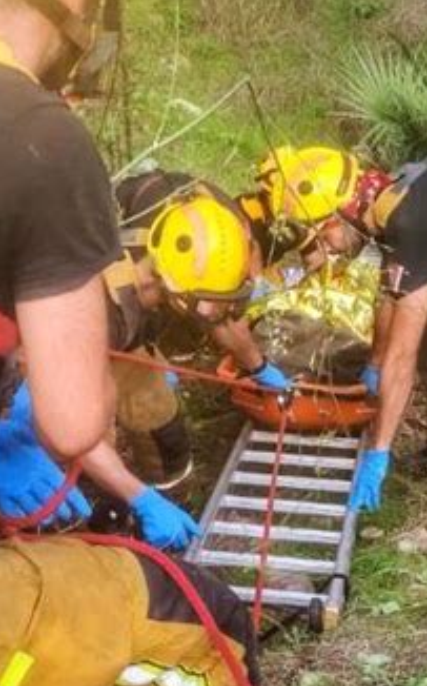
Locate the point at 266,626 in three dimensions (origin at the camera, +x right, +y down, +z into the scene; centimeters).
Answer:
(15, 81, 359)

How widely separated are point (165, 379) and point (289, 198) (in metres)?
0.76

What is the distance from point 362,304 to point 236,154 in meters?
2.72

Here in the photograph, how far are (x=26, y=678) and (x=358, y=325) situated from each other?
301 centimetres

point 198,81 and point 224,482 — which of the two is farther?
point 198,81

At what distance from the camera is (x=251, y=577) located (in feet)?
13.1

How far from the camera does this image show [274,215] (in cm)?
445

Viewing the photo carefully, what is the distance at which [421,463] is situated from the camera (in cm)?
484

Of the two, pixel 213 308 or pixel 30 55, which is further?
pixel 213 308

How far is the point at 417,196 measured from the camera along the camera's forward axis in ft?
13.4

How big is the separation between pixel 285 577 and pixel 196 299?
0.91 metres

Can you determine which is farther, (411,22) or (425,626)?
(411,22)

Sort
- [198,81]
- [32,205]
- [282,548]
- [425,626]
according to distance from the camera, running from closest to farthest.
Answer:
[32,205], [425,626], [282,548], [198,81]

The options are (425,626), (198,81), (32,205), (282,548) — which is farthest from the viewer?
(198,81)

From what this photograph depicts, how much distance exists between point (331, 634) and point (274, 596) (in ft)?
0.69

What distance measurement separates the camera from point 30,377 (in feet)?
6.26

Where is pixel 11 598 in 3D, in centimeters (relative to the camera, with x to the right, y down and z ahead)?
(-33, 41, 204)

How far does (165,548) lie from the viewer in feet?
11.1

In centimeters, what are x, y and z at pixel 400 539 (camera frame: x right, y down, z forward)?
(63, 66, 417)

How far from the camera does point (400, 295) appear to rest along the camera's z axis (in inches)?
162

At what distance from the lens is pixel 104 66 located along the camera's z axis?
87.0 inches

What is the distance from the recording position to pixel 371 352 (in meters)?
4.85

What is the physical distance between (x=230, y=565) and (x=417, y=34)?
17.2 feet
